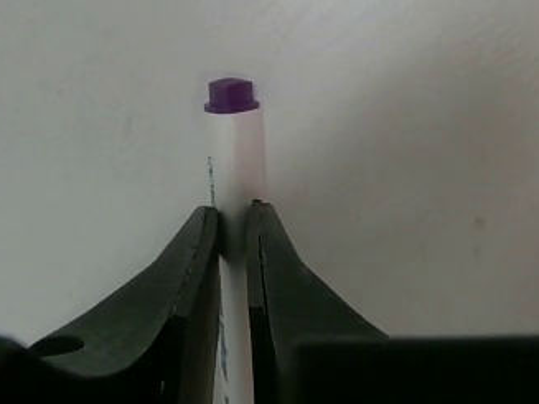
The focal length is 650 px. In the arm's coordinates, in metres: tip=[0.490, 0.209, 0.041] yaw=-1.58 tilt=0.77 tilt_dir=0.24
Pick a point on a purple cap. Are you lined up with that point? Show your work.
Purple cap: at (229, 93)
Going straight down, the gripper lands at: (246, 211)
Error right in the picture ≈ -0.001 m
Error up in the picture ≈ 0.028 m
Picture right, in the arm's axes = (cos(yaw), sin(yaw)) = (cos(-1.58), sin(-1.58)) = (-0.009, -1.000)
Picture up, in the arm's axes = (-sin(yaw), cos(yaw)) = (1.000, -0.009)
Move = error right × picture right + error up × picture up = -0.001 × (-0.009, -1.000) + 0.028 × (1.000, -0.009) = (0.028, 0.001) m
New position = tip + move = (0.490, 0.209) + (0.028, 0.001) = (0.518, 0.210) m
Distance to move = √(0.028² + 0.001²) = 0.028 m
Lined up (within 0.02 m)? 0.028 ≥ 0.02, so no
